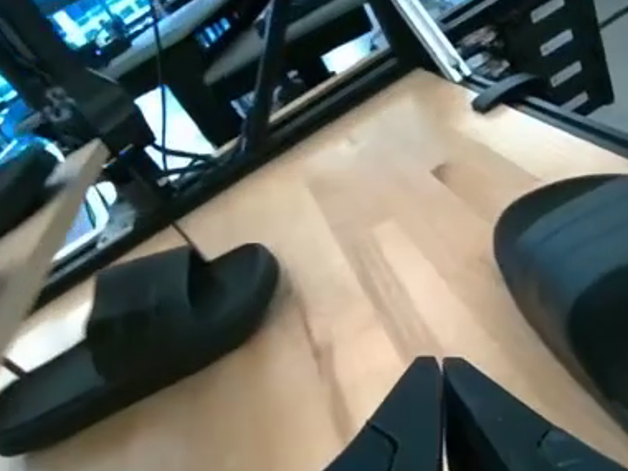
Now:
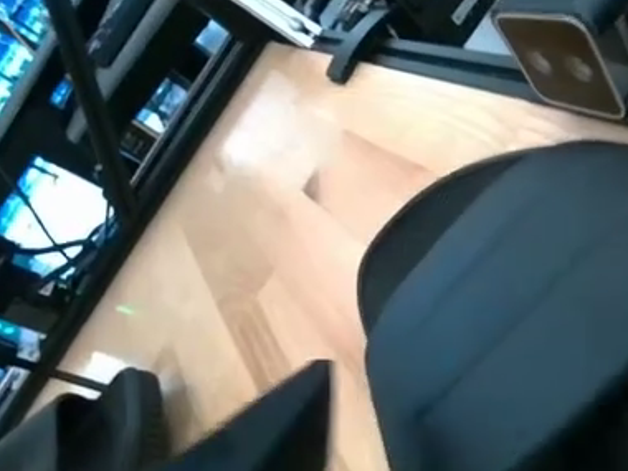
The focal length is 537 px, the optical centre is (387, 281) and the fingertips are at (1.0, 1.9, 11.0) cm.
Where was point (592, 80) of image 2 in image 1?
out of view
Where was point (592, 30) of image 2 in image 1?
out of view
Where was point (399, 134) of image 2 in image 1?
[523, 155]
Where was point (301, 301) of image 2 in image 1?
[415, 238]
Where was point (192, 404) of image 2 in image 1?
[294, 289]
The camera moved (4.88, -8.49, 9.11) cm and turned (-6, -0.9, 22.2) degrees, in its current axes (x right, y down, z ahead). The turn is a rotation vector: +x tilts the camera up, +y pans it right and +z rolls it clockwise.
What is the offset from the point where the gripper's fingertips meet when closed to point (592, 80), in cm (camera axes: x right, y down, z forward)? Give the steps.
Same point in image 1: out of view, so can't triangulate
Depth by eye ≈ 16.2 cm
Right of the camera = (x − centre x) × depth / focal length = (592 − 387) × 16.2 / 537 = 6.2 cm
Down from the camera = (y − centre y) × depth / focal length = (80 − 281) × 16.2 / 537 = -6.1 cm
From the fingertips = (right, down, depth) − fingertips = (6.2, -6.1, 16.2) − (1.0, 1.9, 11.0) = (5.2, -8.0, 5.2) cm
Between the fingers? no
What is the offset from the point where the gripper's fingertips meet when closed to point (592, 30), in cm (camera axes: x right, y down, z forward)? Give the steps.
Same point in image 1: out of view, so can't triangulate
Depth by eye ≈ 14.8 cm
Right of the camera = (x − centre x) × depth / focal length = (592 − 387) × 14.8 / 537 = 5.6 cm
Down from the camera = (y − centre y) × depth / focal length = (30 − 281) × 14.8 / 537 = -6.9 cm
From the fingertips = (right, down, depth) − fingertips = (5.6, -6.9, 14.8) − (1.0, 1.9, 11.0) = (4.6, -8.8, 3.8) cm
Between the fingers? no
